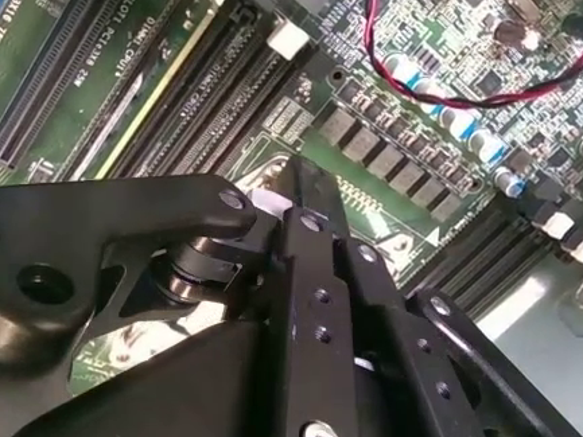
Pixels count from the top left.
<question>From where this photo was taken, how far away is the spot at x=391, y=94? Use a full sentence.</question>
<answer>The spot at x=391, y=94 lies at roughly 6.2 inches from the camera.</answer>
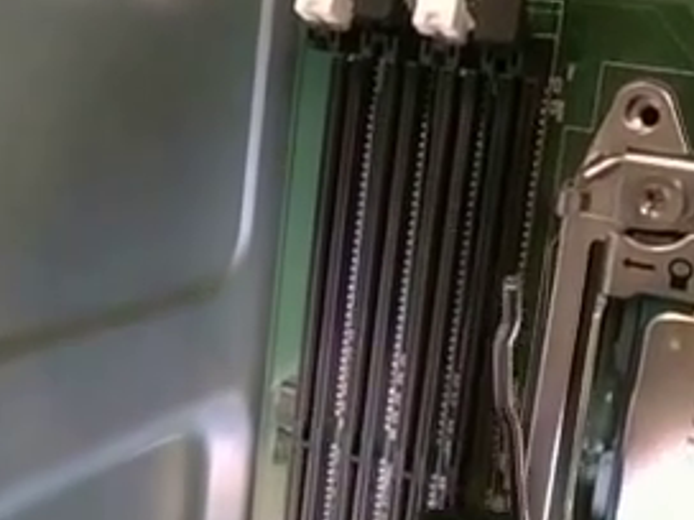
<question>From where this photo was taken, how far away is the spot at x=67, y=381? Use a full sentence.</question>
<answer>The spot at x=67, y=381 lies at roughly 5.8 inches from the camera.</answer>
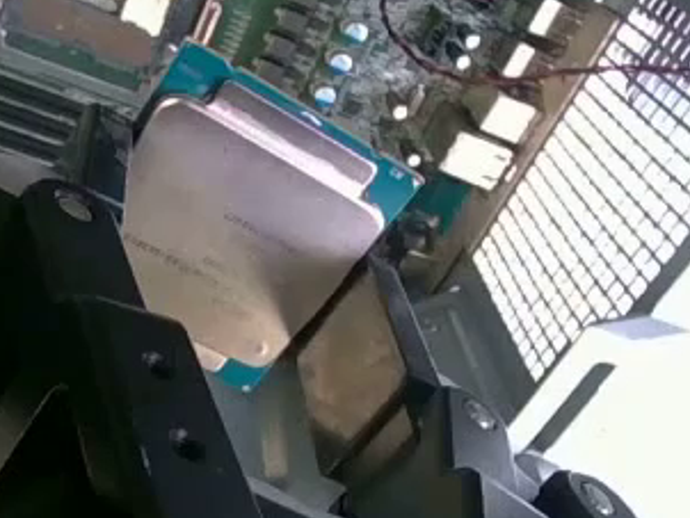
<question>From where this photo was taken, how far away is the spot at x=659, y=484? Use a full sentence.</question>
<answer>The spot at x=659, y=484 lies at roughly 20.8 inches from the camera.</answer>
